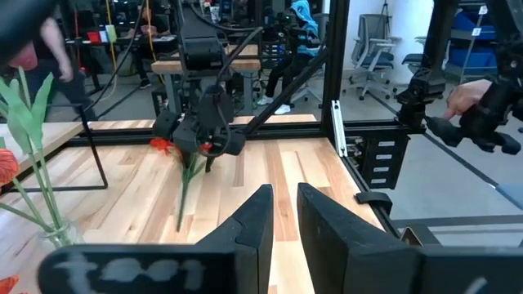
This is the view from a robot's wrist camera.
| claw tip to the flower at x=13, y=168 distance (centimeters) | 12.1 |
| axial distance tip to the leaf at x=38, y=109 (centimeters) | 24.7 |
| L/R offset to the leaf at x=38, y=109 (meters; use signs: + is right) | -0.309 |
